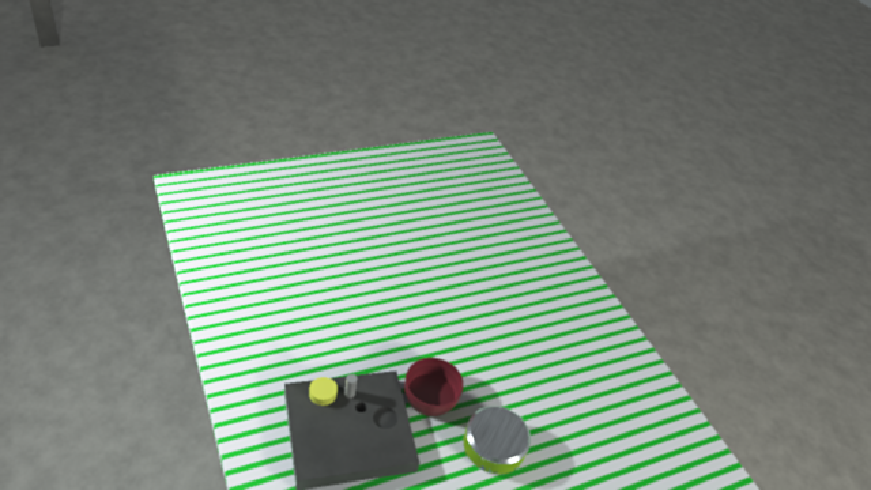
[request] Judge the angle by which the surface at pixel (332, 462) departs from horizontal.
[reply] Around 0 degrees.
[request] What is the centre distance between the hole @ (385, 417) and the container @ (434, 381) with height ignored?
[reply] Around 85mm.
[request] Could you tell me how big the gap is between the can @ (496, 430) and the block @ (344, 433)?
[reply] Around 68mm.
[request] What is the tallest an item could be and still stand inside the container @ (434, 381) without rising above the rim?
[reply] Around 30mm.
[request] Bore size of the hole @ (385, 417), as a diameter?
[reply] Around 33mm.
